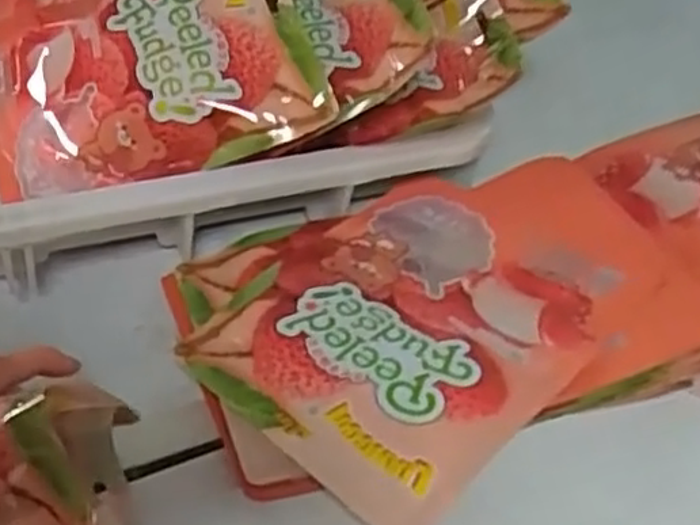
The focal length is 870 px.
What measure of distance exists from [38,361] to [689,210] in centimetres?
39.6

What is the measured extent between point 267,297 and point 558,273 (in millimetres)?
163

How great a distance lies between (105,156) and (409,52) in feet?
0.605

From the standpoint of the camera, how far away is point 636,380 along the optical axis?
0.485 m

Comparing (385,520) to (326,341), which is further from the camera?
(326,341)

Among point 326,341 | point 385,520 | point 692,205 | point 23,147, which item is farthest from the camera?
point 692,205

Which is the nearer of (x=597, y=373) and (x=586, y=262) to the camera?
(x=597, y=373)

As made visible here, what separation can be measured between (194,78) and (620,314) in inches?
10.28

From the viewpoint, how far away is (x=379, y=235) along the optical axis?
1.767 ft

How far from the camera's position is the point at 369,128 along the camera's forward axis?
536 millimetres

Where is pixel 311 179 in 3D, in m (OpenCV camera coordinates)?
(-0.023, -0.049, 0.512)

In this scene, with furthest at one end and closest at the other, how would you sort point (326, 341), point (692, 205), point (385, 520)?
1. point (692, 205)
2. point (326, 341)
3. point (385, 520)

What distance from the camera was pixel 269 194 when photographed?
505 mm

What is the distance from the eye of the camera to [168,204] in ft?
1.572

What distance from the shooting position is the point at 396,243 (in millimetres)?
534

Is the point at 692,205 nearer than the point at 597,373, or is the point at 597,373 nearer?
the point at 597,373

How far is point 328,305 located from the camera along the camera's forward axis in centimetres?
48.0

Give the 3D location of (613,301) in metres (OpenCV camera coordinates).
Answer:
(0.135, 0.019, 0.505)

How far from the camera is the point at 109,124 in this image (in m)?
0.487

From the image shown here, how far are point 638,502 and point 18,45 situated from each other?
17.02 inches

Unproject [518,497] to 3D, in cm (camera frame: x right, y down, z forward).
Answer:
(7.7, 11.1, 45.7)

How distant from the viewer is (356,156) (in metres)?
0.527

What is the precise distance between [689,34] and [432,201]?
394mm
